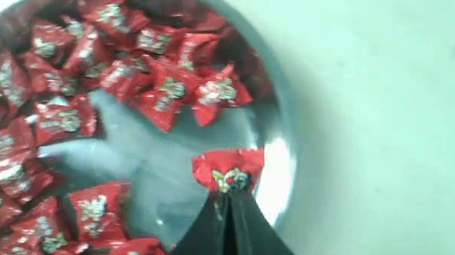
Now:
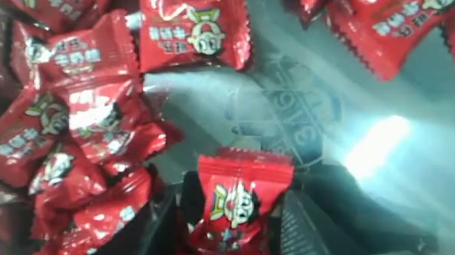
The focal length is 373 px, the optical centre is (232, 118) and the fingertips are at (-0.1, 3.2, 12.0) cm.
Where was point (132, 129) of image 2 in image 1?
[32, 176]
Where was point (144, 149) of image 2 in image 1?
[40, 185]
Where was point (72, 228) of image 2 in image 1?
[2, 239]
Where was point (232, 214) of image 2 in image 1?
[93, 215]
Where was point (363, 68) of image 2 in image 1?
[156, 127]
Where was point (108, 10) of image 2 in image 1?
[16, 116]
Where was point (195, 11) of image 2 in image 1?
[63, 112]
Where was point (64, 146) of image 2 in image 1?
out of view
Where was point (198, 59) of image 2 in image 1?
[68, 134]
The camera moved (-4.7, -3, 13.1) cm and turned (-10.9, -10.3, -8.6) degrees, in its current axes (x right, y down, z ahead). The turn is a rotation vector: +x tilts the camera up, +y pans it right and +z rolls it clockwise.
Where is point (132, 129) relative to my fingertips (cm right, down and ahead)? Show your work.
Same point in image 1: (32, 176)
Lens distortion: small
Without the rotation = (32, 176) rotated by (10.9, 10.3, 8.6) degrees = (111, 80)
Shift in y = 80 - 129 = -49 px
Pixels from centre = 80 - 118 = -38 px
Depth = (focal length * move down - pixels from centre * move ahead) / shift = (373 * (-3) - (-38) * 13.1) / (-49) = (-1119 - (-497.8)) / (-49) = -621.2 / (-49) = 12.7 cm
Right of the camera = (x - centre x) * depth / focal length = (132 - 232) * 12.7 / 373 = -3.4 cm
Down from the camera = (y - centre y) * depth / focal length = (129 - 118) * 12.7 / 373 = 0.4 cm
Offset = (right, down, depth) - fingertips = (-3.4, 0.4, 12.7) - (-0.1, 3.2, 12.0) = (-3.3, -2.8, 0.7) cm
Between the fingers? no
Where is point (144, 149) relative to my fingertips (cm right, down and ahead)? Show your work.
Same point in image 1: (40, 185)
Lens distortion: small
Without the rotation = (40, 185) rotated by (10.9, 10.3, 8.6) degrees = (118, 89)
Shift in y = 89 - 149 = -60 px
Pixels from centre = 89 - 118 = -29 px
Depth = (focal length * move down - pixels from centre * move ahead) / shift = (373 * (-3) - (-29) * 13.1) / (-60) = (-1119 - (-379.9)) / (-60) = -739.1 / (-60) = 12.3 cm
Right of the camera = (x - centre x) * depth / focal length = (144 - 232) * 12.3 / 373 = -2.9 cm
Down from the camera = (y - centre y) * depth / focal length = (149 - 118) * 12.3 / 373 = 1.0 cm
Offset = (right, down, depth) - fingertips = (-2.9, 1.0, 12.3) - (-0.1, 3.2, 12.0) = (-2.8, -2.2, 0.3) cm
Between the fingers? no
